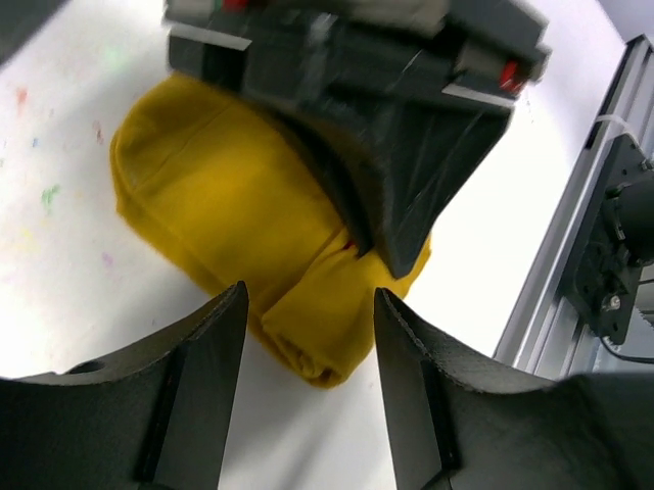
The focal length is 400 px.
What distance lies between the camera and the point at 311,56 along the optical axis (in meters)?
0.071

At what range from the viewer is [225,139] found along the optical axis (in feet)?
0.581

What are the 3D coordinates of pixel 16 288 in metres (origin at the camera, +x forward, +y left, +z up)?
(0.134, 0.105, -0.014)

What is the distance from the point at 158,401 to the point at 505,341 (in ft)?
0.739

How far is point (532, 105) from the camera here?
12.58 inches

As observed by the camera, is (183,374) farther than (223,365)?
No

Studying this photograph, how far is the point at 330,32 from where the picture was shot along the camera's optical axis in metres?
0.070

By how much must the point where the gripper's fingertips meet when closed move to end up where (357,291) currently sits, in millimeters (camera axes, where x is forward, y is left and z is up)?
(15, -19, 0)

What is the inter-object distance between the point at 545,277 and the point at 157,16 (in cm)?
27.9

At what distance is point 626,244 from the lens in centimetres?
30.5

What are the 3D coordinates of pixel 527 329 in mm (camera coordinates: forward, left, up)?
(256, -131, -53)

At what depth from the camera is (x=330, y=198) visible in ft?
0.507

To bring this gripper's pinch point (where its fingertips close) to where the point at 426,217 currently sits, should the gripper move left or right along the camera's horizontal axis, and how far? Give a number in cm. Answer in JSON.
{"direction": "right", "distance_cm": 4.5}

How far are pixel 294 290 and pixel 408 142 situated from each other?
77 mm

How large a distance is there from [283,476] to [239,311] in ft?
0.258

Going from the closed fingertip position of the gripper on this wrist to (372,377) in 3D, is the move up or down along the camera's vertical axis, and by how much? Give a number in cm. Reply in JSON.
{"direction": "down", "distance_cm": 4.5}

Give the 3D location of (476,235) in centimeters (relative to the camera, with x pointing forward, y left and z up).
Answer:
(25.3, -9.6, 0.8)

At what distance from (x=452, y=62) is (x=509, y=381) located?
7.8 centimetres

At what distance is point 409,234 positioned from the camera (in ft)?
0.499

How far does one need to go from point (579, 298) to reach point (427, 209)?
192mm

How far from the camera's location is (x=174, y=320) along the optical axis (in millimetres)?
156

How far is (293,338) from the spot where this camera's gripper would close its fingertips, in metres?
0.019

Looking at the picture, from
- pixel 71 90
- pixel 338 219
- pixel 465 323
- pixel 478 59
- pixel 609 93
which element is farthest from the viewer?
pixel 609 93

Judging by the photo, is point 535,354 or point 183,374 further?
point 535,354

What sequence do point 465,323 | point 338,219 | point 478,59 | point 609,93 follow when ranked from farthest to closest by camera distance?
point 609,93, point 465,323, point 338,219, point 478,59

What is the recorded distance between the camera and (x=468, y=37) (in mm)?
100

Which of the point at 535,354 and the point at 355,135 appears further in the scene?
the point at 535,354
